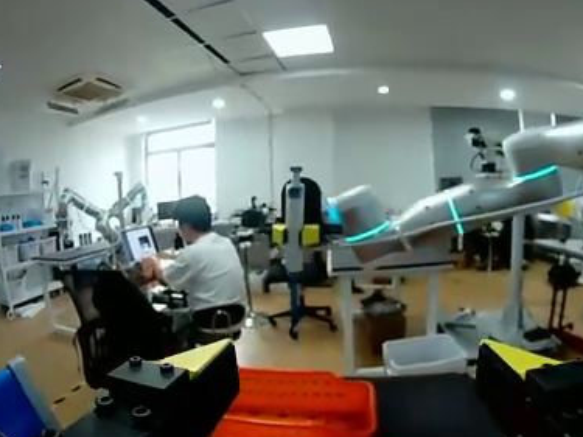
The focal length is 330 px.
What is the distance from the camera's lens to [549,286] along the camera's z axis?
2.893 metres

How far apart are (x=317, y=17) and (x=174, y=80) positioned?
81.09 inches

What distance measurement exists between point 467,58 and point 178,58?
3134 millimetres

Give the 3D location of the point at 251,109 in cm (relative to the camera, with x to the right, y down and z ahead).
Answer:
(-67.6, -169.4, 498.8)

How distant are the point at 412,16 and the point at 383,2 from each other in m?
0.348

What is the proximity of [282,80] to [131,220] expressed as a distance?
362.8 cm

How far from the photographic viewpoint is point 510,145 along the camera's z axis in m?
0.529

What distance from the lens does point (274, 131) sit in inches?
208.32

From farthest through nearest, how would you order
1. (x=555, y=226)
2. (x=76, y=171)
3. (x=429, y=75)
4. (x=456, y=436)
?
(x=76, y=171) > (x=555, y=226) > (x=429, y=75) > (x=456, y=436)

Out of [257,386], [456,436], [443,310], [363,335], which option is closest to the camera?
[456,436]

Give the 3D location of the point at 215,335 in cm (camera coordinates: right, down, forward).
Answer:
(-45.4, 65.4, 177.8)

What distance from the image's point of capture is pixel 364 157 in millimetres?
5104

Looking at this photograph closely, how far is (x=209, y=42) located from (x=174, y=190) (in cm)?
355.3

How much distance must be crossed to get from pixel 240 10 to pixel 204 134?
11.924 ft

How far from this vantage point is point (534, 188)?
1.657 feet

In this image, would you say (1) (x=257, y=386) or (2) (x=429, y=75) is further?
(2) (x=429, y=75)

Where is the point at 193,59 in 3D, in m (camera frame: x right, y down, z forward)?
(-1.105, -1.660, 3.132)

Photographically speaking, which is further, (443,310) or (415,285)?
(415,285)

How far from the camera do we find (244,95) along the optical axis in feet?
13.994

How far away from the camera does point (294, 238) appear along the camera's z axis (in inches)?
17.74

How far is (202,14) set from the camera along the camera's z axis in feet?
7.308

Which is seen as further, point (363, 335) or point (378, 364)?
point (363, 335)

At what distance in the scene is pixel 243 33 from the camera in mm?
2654
